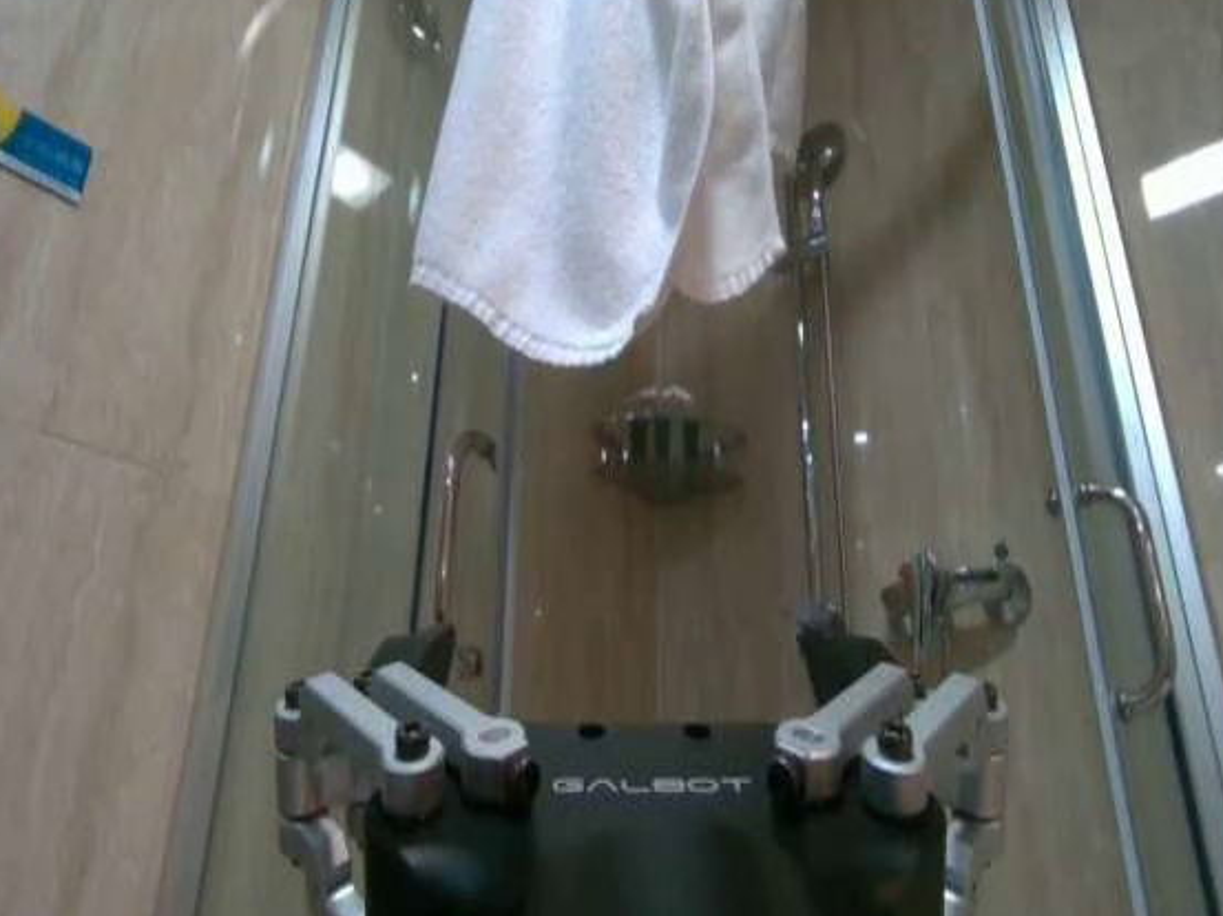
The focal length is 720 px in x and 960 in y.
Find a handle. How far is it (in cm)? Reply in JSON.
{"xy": [1142, 698], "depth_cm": 61.2}
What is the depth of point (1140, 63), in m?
1.103
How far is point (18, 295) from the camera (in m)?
0.767
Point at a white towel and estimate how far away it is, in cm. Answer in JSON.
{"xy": [624, 100], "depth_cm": 58.5}
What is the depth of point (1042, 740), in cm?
98.4
